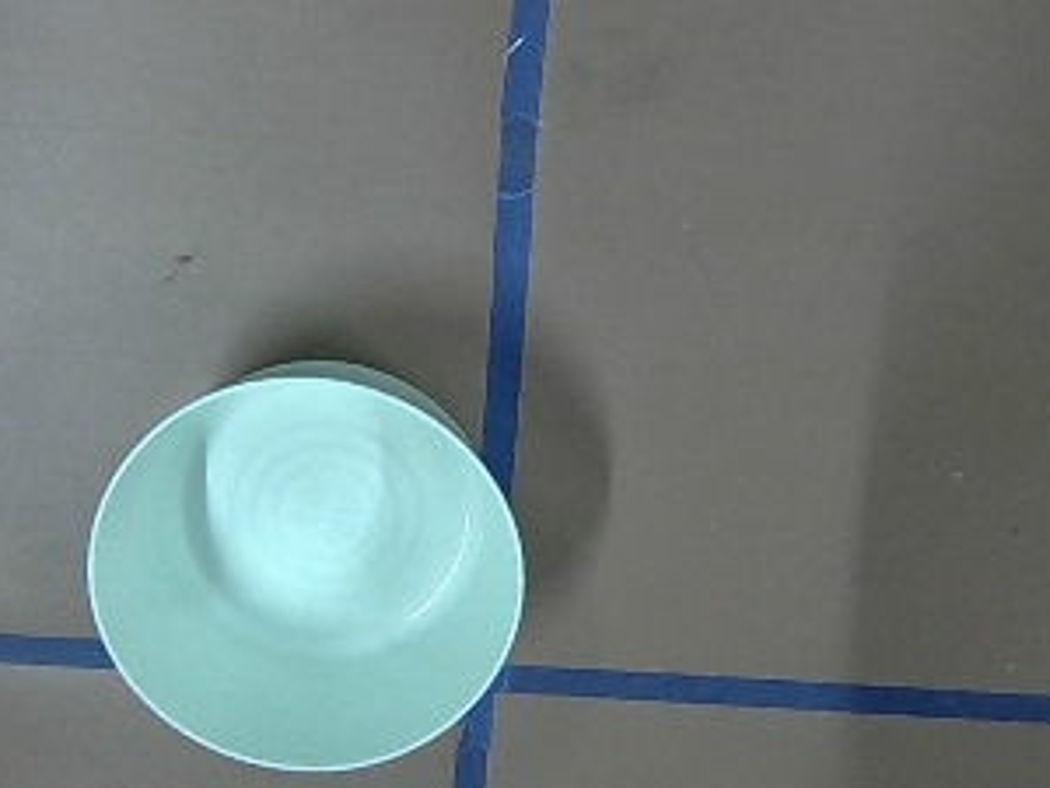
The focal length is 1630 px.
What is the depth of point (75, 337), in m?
0.47
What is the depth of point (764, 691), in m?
0.50
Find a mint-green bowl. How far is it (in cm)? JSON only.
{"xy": [306, 565], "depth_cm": 48.6}
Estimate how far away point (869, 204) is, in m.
0.46
